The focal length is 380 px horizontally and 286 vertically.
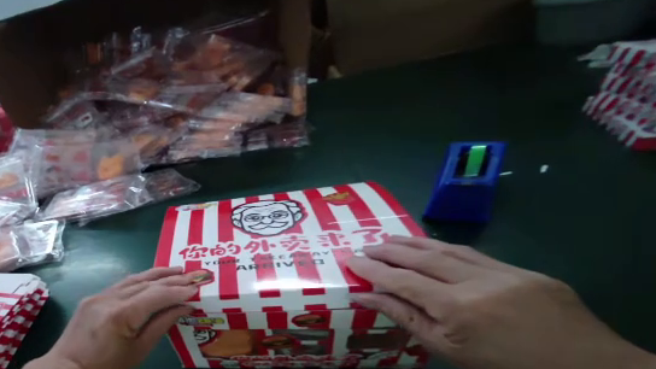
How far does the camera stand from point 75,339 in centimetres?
18.4

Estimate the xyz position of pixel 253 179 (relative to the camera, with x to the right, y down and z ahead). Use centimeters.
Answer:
(-14.9, -2.7, 94.4)

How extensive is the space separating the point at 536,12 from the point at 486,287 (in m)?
1.29

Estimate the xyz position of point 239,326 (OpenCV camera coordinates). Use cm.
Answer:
(-5.2, 13.9, 28.0)

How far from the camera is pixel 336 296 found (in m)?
0.28

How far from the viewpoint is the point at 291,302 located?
275 millimetres

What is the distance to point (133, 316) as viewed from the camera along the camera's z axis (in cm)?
20.0

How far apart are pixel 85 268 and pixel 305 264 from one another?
1.247 ft

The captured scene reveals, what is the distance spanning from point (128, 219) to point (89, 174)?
0.17 metres

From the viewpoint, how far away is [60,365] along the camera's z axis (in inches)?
6.98

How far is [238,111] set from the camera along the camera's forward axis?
86.7 centimetres

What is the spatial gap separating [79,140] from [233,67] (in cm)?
41.6

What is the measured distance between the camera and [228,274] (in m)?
0.29

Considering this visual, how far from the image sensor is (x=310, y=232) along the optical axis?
34.9cm

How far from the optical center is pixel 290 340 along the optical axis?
311 mm

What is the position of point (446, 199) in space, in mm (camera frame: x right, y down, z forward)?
(126, 29, 575)
